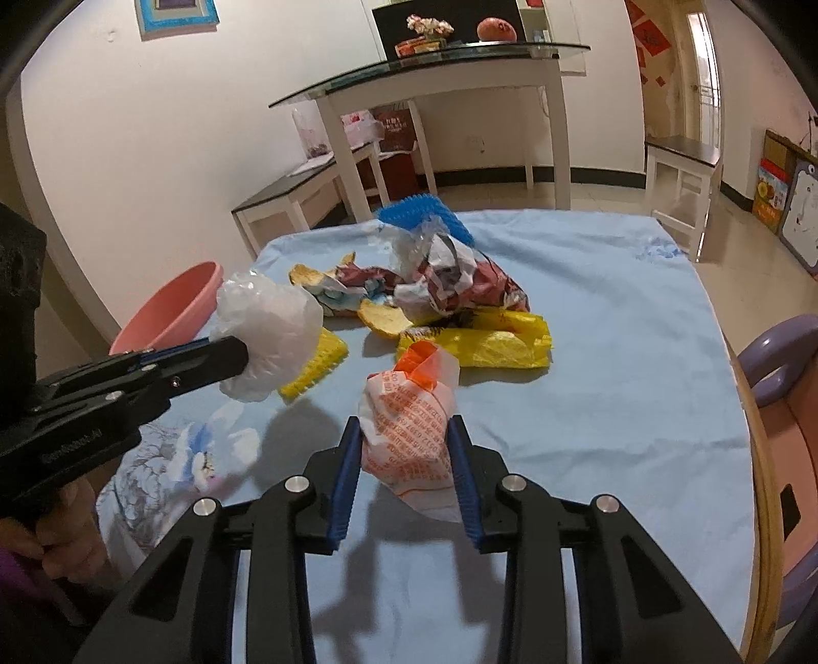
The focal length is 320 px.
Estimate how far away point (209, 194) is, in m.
0.92
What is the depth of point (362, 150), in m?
1.39
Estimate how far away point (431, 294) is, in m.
0.18
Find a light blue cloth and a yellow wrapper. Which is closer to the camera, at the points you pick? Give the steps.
Light blue cloth: at (634, 413), depth ≈ 13.6 cm
Yellow wrapper: at (501, 339), depth ≈ 17.5 cm
Compare the depths: 13.6 < 17.5
Closer to the camera: light blue cloth
